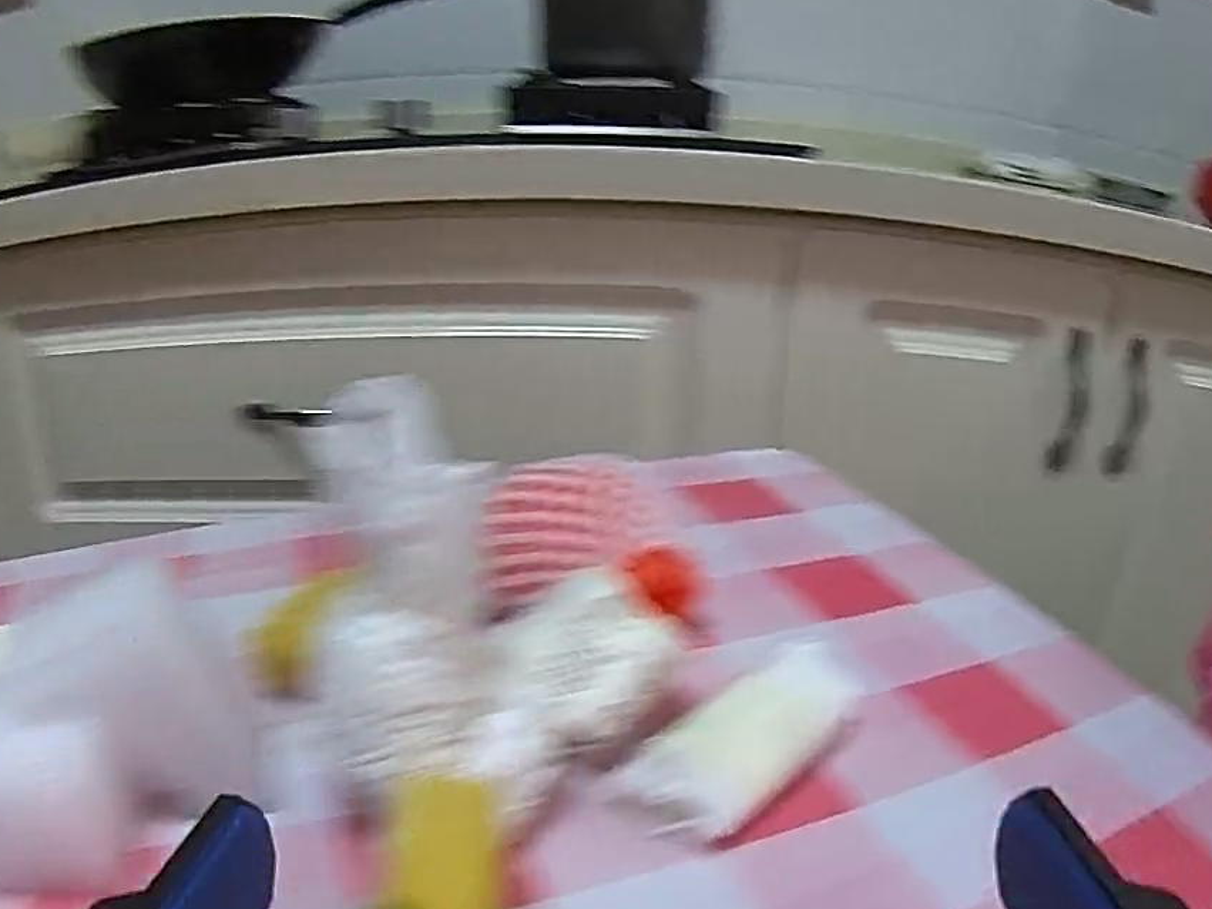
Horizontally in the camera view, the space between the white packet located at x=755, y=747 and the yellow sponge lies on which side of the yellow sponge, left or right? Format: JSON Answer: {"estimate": "right"}
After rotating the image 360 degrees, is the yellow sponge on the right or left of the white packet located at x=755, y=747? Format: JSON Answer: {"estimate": "left"}
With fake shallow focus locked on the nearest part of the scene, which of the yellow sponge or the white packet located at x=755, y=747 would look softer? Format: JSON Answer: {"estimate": "the white packet"}
